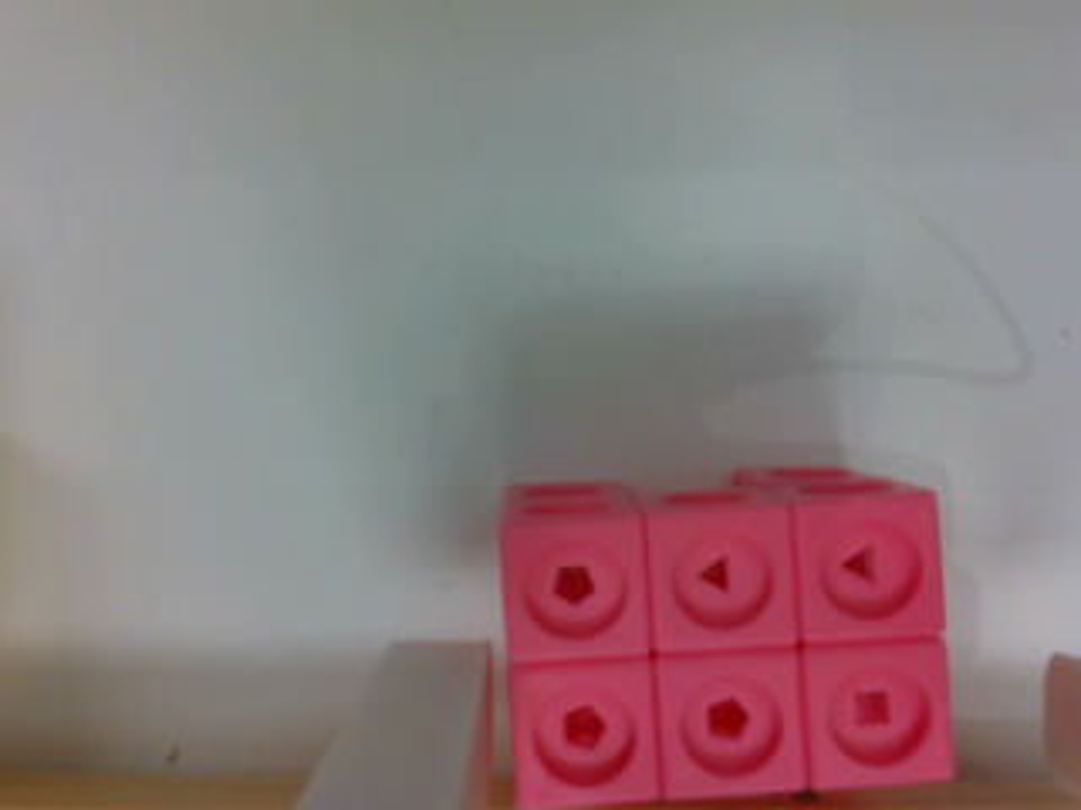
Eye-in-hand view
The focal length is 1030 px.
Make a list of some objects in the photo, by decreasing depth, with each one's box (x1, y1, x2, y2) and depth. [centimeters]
1. pink plastic cube: [733, 466, 872, 489], 16.2 cm
2. pink plastic cube: [655, 648, 807, 800], 14.2 cm
3. pink plastic cube: [510, 658, 659, 807], 14.2 cm
4. pink plastic cube: [801, 638, 956, 790], 14.1 cm
5. pink plastic cube: [784, 479, 946, 645], 14.1 cm
6. pink plastic cube: [638, 489, 797, 651], 14.0 cm
7. pink plastic cube: [500, 483, 649, 662], 13.8 cm

